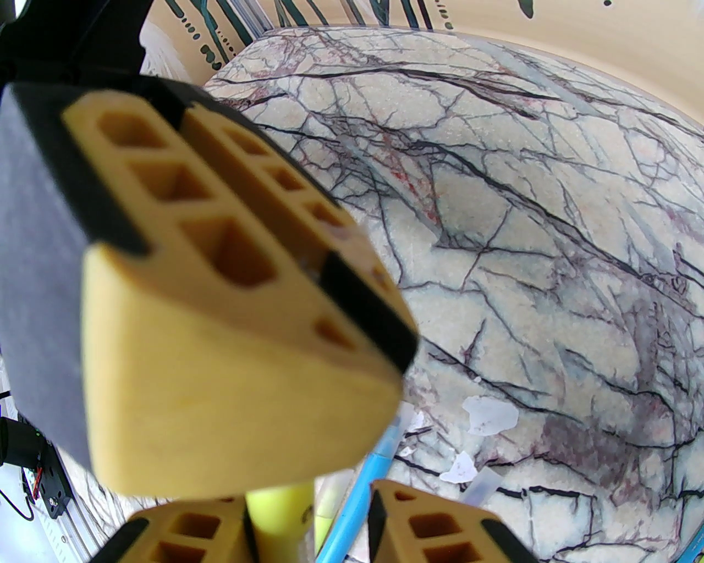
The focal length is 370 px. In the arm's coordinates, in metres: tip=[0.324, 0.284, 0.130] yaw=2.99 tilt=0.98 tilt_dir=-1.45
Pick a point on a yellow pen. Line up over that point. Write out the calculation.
Yellow pen: at (280, 517)
Spot straight below the gripper: (325, 468)
Gap right in the image: about 0.002 m
Gap up in the image: about -0.010 m
Image right, in the arm's axes = (cos(yaw), sin(yaw)) = (cos(2.99), sin(2.99)) = (-0.989, 0.151)
Image up, in the arm's axes = (-sin(yaw), cos(yaw)) = (-0.151, -0.989)
Move = gap right * image right + gap up * image up = 0.002 * (-0.989, 0.151) + (-0.010) * (-0.151, -0.989) = (0.000, 0.010) m
New position = tip + move = (0.324, 0.284) + (0.000, 0.010) = (0.324, 0.294) m
Length of the move = sqrt(0.000^2 + 0.010^2) = 0.010 m
Lined up to begin with (within 0.02 m)? 0.010 < 0.02, so yes
